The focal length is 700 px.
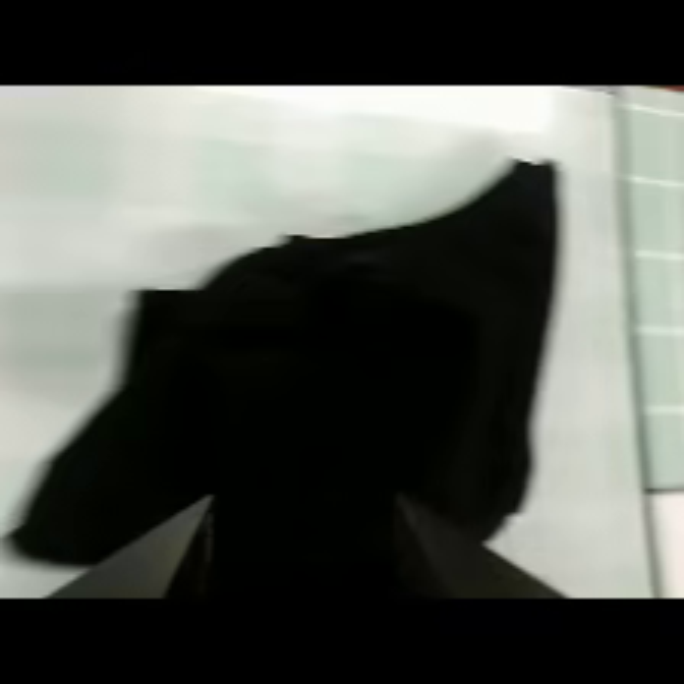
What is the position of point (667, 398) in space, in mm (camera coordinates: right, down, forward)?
(220, 11, 418)

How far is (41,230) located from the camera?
335 millimetres

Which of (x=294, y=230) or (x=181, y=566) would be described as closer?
(x=181, y=566)

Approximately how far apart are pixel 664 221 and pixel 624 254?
42 millimetres

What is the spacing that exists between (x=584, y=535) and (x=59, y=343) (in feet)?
0.968

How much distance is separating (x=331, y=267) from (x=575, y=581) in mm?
214

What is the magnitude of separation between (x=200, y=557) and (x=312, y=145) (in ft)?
0.907

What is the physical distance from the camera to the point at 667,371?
422 mm

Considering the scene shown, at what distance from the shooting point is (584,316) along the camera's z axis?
413 millimetres

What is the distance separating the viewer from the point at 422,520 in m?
0.174

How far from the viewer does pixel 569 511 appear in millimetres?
387

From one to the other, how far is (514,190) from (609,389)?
12.8cm

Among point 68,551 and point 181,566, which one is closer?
point 181,566

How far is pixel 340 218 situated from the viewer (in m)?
0.383

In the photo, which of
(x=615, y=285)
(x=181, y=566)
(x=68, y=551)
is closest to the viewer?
(x=181, y=566)

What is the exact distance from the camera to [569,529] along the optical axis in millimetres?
385

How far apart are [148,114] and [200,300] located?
0.106 metres

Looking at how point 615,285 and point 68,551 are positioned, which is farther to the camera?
point 615,285

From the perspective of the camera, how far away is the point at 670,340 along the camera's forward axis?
42.7cm

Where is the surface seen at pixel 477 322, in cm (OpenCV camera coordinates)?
(9.7, -3.1, 37.4)

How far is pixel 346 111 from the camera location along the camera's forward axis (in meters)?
0.398

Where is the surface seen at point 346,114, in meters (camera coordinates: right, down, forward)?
(0.028, -0.151, 0.398)

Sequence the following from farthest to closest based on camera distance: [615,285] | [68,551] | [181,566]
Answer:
1. [615,285]
2. [68,551]
3. [181,566]
